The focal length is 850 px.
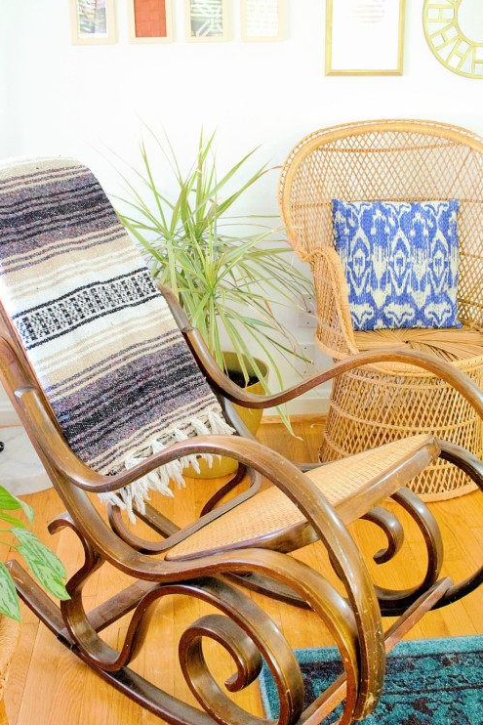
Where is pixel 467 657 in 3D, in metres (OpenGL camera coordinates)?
(0.49, -0.64, -1.83)

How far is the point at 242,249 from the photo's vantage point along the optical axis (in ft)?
8.01

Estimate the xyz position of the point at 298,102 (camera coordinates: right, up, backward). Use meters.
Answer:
(0.19, 0.88, -2.86)

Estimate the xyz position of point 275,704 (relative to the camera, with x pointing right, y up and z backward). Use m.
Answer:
(0.07, -0.70, -1.73)

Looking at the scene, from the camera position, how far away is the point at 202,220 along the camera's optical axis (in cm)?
254

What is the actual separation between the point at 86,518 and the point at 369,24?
1.96 meters

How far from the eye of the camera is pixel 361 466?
5.39 feet

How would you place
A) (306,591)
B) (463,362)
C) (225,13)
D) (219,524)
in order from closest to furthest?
1. (306,591)
2. (219,524)
3. (463,362)
4. (225,13)

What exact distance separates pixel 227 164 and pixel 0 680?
2008mm

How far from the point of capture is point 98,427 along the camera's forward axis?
1.72m

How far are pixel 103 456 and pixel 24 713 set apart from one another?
54cm

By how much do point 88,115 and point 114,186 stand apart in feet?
0.79

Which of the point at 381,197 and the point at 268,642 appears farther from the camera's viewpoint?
the point at 381,197

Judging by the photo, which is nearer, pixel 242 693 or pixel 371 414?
pixel 242 693

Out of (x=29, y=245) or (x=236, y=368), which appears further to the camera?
(x=236, y=368)

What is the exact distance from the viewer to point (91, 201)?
1.90 meters

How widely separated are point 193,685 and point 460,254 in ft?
5.80

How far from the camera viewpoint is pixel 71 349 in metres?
1.71

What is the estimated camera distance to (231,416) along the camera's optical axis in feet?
6.44

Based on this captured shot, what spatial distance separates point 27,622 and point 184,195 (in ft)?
4.06

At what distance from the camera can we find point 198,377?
194cm

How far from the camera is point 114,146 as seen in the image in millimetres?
2855

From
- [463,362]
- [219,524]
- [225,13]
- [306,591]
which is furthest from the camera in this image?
[225,13]
